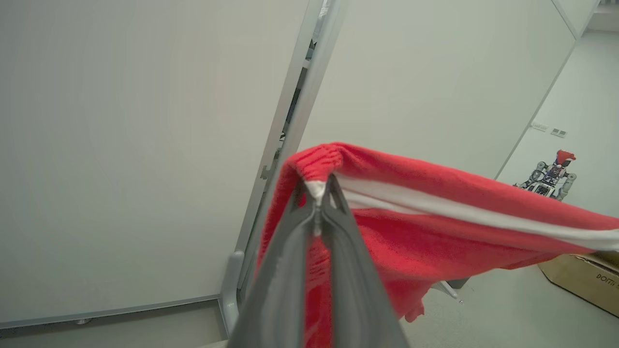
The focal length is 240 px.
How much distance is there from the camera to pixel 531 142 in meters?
3.194

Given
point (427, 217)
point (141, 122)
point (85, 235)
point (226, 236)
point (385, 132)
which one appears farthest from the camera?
point (385, 132)

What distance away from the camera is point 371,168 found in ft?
0.374

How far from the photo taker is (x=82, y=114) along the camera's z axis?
1.232ft

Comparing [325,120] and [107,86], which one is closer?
[107,86]

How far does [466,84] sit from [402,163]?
821 millimetres

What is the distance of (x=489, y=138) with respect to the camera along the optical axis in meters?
0.933

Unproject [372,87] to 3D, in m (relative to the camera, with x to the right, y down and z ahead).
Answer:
(0.160, -0.199, 0.609)

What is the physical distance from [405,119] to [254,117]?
0.455m

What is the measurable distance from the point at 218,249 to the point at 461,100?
0.879m

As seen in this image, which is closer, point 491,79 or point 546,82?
point 491,79

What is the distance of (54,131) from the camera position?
1.207ft

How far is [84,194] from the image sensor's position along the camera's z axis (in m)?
0.429

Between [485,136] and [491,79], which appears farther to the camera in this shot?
[485,136]

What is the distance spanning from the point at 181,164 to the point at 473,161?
1.055 metres

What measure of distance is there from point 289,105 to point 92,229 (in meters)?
0.492

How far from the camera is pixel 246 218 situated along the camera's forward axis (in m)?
0.629

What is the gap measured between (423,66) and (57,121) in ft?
2.640

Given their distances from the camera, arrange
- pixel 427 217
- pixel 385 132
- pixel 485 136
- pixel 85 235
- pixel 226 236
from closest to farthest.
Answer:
1. pixel 427 217
2. pixel 85 235
3. pixel 226 236
4. pixel 385 132
5. pixel 485 136

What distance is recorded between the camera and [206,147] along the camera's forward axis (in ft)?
1.628

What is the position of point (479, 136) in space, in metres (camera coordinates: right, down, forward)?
(0.657, -0.106, 0.901)

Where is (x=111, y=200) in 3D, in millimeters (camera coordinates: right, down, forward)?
(-400, 74, 457)

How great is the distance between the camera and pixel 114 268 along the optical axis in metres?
0.524
